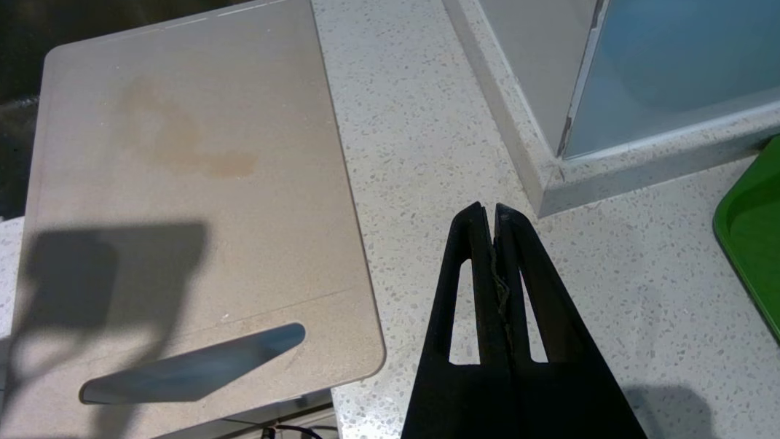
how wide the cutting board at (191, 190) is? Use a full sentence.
To fit around the cutting board at (191, 190), the fingers should spread 11 in.
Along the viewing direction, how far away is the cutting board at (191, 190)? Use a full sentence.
Seen from the camera, the cutting board at (191, 190) lies at a depth of 16 in.
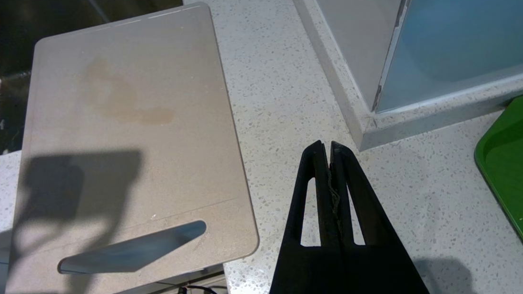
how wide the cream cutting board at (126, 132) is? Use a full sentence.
To fit around the cream cutting board at (126, 132), the fingers should spread 11 in.
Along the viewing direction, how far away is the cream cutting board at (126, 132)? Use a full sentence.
Seen from the camera, the cream cutting board at (126, 132) lies at a depth of 16 in.
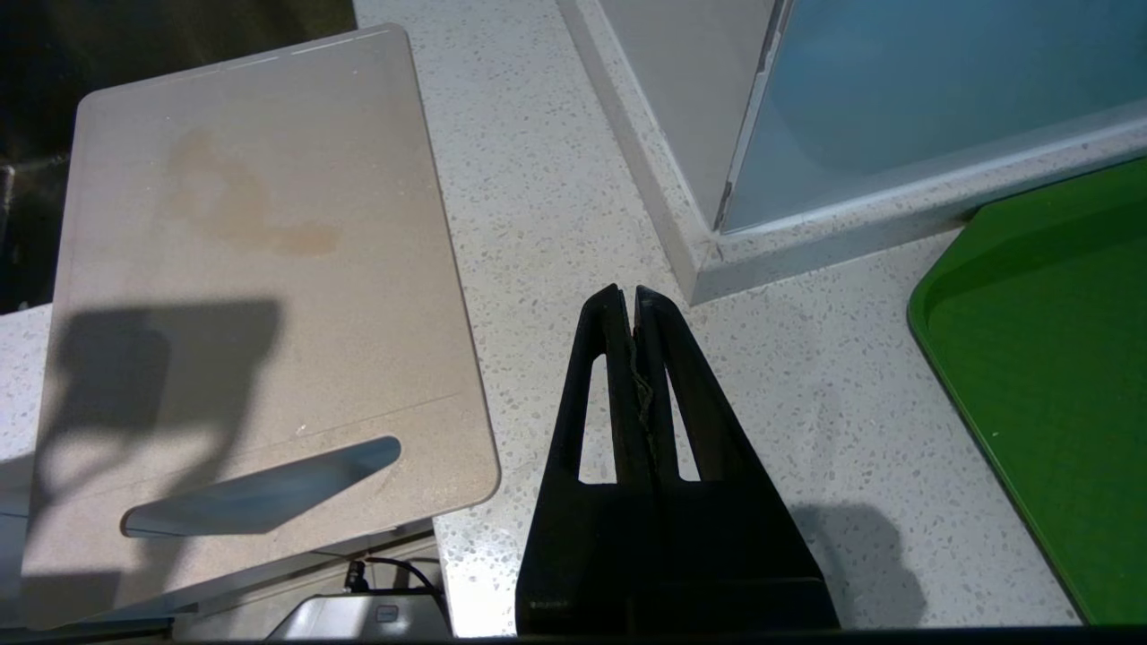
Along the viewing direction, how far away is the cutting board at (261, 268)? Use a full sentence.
Seen from the camera, the cutting board at (261, 268) lies at a depth of 16 in.
